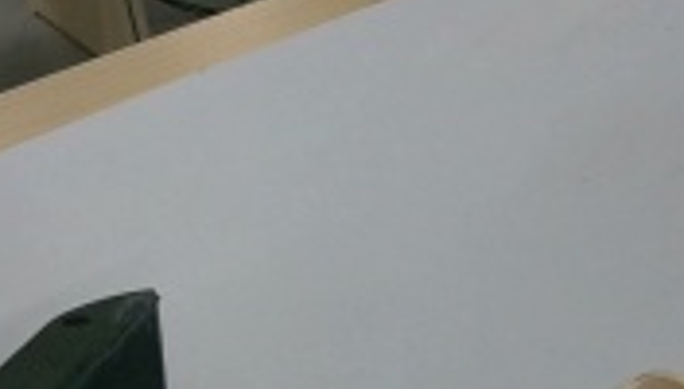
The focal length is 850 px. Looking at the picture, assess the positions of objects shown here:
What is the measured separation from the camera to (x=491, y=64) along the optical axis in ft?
1.455

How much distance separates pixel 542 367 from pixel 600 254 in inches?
2.54

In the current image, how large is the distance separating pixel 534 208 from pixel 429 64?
13.4cm

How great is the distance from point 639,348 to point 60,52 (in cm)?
197.8

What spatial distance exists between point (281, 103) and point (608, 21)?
192 mm

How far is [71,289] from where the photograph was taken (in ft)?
1.052

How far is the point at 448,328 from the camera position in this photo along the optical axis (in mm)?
287

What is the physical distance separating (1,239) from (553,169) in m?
0.230

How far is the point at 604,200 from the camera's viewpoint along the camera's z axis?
0.342m

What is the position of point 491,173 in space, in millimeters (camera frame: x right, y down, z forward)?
(65, -9, 363)

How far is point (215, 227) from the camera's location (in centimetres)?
34.6

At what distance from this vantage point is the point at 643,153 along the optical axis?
1.207 ft

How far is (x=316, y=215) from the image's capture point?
346mm

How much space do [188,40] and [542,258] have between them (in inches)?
11.92

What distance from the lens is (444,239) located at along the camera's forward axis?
329mm

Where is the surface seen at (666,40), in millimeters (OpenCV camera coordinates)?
(175, -82, 451)

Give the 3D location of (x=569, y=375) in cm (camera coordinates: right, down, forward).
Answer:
(7.4, 5.9, 26.6)

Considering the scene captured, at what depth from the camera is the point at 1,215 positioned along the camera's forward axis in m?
0.363
